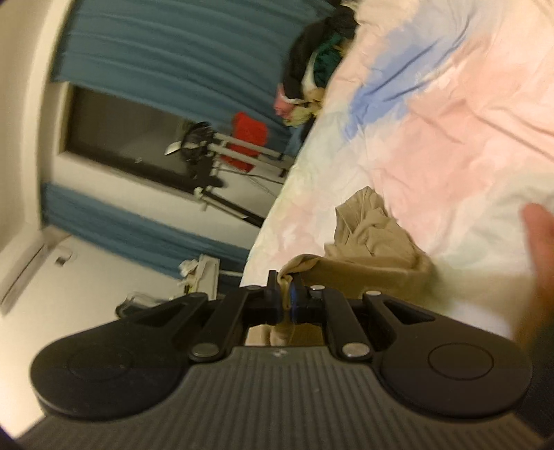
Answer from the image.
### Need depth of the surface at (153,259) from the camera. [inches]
82.3 in.

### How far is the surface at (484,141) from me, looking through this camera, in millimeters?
214 mm.

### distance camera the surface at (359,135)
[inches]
19.9 in.

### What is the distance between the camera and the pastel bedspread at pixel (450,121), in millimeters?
269 mm.

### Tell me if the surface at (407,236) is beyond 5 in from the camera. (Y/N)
Y.

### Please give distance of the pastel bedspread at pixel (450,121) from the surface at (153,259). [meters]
2.345 m.

